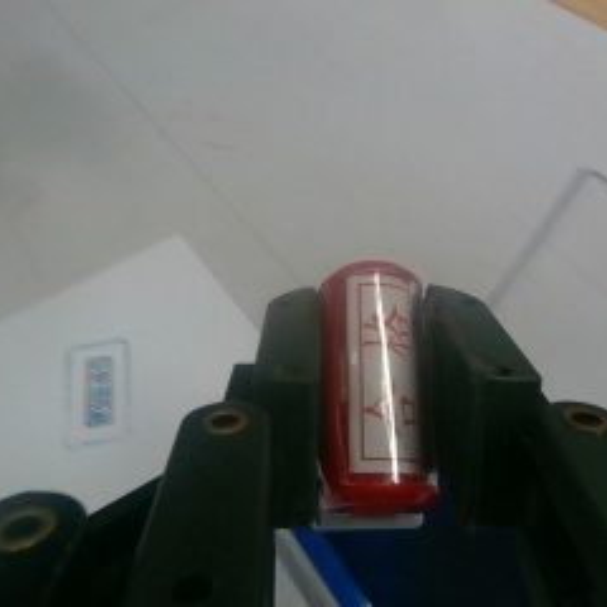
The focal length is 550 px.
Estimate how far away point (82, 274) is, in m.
0.246
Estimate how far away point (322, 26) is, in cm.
37.4
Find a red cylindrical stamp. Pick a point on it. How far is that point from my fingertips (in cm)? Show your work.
Where the fingertips would meet: at (366, 334), depth: about 11.2 cm
Red cylindrical stamp: at (373, 453), depth: about 8.4 cm
Ahead = object depth - fingertip depth = 8.4 - 11.2 = -2.8 cm
Right of the fingertips: about -0.1 cm
Down from the fingertips: about 1.7 cm
Distance = sqrt(ahead^2 + right^2 + down^2) = sqrt((-2.8)^2 + (-0.1)^2 + 1.7^2) = 3.3 cm
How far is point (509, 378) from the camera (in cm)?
7.2
